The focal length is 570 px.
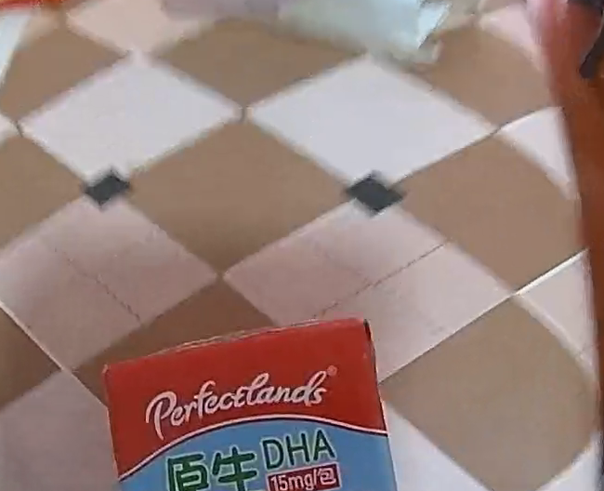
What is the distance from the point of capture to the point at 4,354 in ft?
0.484

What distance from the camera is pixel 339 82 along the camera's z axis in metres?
0.188

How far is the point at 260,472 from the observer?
81 millimetres

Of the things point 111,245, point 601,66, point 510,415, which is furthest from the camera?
point 601,66

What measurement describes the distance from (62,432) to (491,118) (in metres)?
0.162

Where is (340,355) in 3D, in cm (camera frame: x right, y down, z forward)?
(0.6, 1.7, 8.7)

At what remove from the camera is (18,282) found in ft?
0.517

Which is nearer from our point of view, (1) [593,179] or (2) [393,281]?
(2) [393,281]

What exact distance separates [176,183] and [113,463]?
0.273ft

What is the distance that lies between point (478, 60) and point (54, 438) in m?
0.184

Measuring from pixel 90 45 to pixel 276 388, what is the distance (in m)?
0.173

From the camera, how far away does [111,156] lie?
0.176m

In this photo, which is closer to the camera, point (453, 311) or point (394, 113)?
point (453, 311)

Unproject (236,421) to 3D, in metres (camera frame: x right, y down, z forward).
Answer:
(-0.010, 0.027, 0.084)

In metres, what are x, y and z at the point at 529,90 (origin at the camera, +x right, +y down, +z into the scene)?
(0.079, -0.059, 0.189)

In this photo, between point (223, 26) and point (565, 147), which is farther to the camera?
point (223, 26)

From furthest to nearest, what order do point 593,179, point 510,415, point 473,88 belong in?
1. point 593,179
2. point 473,88
3. point 510,415

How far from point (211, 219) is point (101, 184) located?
39mm

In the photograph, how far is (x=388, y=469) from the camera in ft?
0.268

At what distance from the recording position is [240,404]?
0.085 m

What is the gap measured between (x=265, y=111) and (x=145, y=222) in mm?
53

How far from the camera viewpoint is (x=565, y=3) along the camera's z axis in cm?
87.8

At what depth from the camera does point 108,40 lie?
20.3 centimetres
